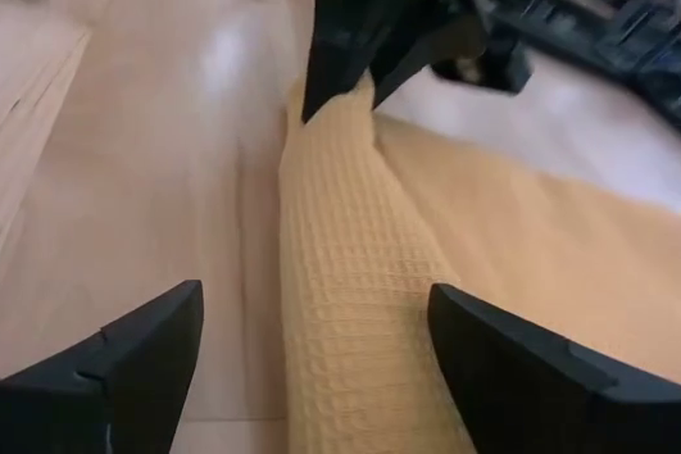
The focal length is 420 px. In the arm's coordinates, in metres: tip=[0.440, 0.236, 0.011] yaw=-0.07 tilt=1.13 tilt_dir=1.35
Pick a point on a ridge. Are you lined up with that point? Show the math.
Ridge: pixel (349, 249)
Going straight down, the gripper lands at: (311, 306)
Error right in the picture ≈ 0.011 m
Error up in the picture ≈ 0.019 m
Picture right, in the arm's axes = (cos(yaw), sin(yaw)) = (cos(-0.07), sin(-0.07)) = (0.998, -0.070)
Picture up, in the arm's axes = (-sin(yaw), cos(yaw)) = (0.070, 0.998)
Move = error right × picture right + error up × picture up = 0.011 × (0.998, -0.070) + 0.019 × (0.070, 0.998) = (0.012, 0.018) m
Goal = tip + move = (0.440, 0.236) + (0.012, 0.018) = (0.452, 0.254) m
Length of the move = √(0.012² + 0.018²) = 0.022 m
Lined up (within 0.02 m)? 0.022 ≥ 0.02, so no
